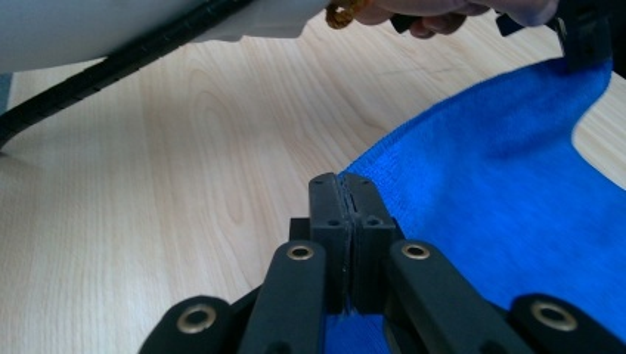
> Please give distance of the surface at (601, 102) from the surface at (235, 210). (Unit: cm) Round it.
I get 40cm.
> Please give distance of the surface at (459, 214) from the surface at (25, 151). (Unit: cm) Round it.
I get 28cm.
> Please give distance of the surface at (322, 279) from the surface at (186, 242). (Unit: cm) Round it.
I get 14cm.
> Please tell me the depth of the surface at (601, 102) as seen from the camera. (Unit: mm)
I'd estimate 340mm.
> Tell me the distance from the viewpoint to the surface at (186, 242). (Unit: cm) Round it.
18cm or so.
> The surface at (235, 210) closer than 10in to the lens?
Yes
